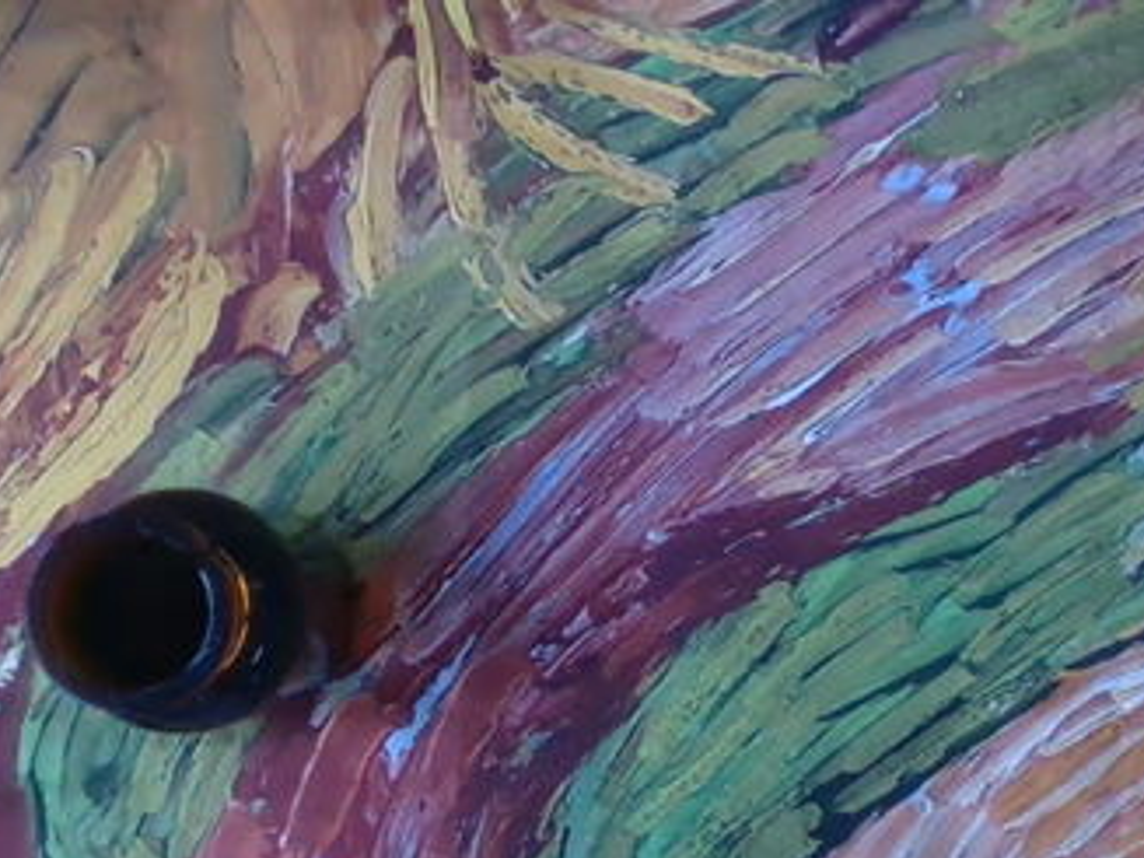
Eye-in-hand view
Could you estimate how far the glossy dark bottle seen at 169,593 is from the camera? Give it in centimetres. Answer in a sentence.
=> The z-distance from the camera to the glossy dark bottle seen at 169,593 is 33.1 centimetres.
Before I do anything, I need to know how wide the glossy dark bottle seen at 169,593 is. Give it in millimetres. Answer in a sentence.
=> A grasp on the glossy dark bottle seen at 169,593 requires a jaw opening of about 57 millimetres.
